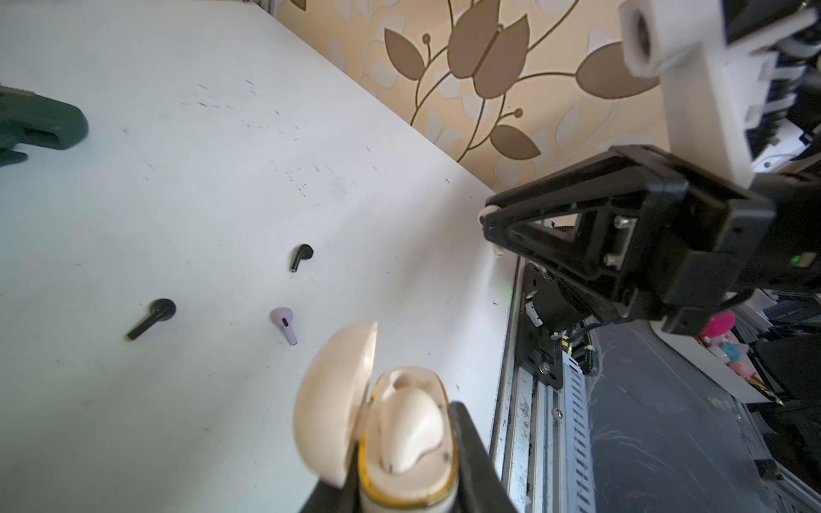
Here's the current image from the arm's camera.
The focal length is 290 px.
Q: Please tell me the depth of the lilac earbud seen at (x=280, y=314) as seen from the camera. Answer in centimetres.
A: It's about 25.4 centimetres away.
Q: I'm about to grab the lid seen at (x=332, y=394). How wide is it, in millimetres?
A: 16 millimetres
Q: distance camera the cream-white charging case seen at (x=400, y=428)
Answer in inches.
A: Looks like 2.5 inches.
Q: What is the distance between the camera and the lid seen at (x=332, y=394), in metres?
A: Depth: 0.070 metres.
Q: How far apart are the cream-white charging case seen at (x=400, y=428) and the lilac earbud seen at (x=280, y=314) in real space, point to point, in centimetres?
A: Around 22.2 centimetres.
